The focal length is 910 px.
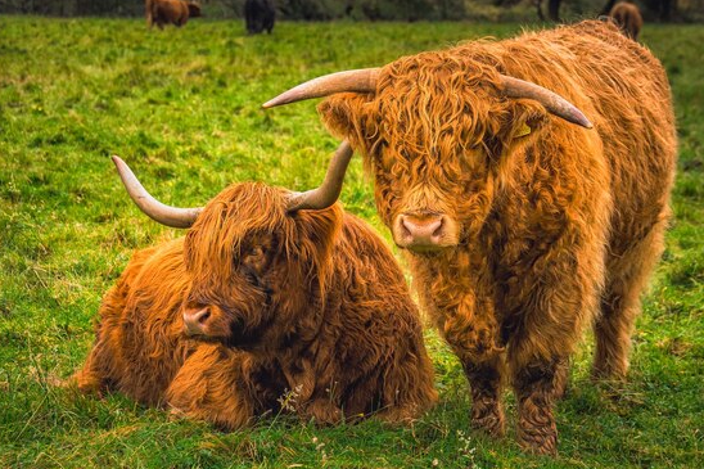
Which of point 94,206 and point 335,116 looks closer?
point 335,116

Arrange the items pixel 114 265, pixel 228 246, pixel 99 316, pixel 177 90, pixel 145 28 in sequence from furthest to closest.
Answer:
pixel 145 28, pixel 177 90, pixel 114 265, pixel 99 316, pixel 228 246

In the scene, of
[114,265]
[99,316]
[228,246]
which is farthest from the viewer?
[114,265]

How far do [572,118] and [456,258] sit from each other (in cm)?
76

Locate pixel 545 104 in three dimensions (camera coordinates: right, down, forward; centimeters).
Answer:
(76, -51, 356)

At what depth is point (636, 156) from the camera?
489 centimetres

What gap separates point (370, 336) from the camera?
4.66m

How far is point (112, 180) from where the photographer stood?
8997 millimetres

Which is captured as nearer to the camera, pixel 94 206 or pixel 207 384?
pixel 207 384

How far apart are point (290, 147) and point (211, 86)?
11.5 ft

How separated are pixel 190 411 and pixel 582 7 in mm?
42574

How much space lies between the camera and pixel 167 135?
10.6m

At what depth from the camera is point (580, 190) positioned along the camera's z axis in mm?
3894

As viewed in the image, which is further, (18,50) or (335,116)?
(18,50)

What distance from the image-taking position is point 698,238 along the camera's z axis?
843 cm

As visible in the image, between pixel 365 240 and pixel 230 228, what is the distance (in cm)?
103

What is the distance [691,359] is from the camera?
6.07 meters

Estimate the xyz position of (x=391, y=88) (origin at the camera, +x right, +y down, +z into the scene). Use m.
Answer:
(0.16, -0.58, 3.62)

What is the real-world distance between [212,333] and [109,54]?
13.2 meters

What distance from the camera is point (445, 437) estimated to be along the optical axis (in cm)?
434

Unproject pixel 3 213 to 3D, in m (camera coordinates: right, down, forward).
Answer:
(-3.03, -0.18, 7.89)

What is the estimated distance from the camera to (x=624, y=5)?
27.6 metres

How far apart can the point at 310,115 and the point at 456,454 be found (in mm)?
8573
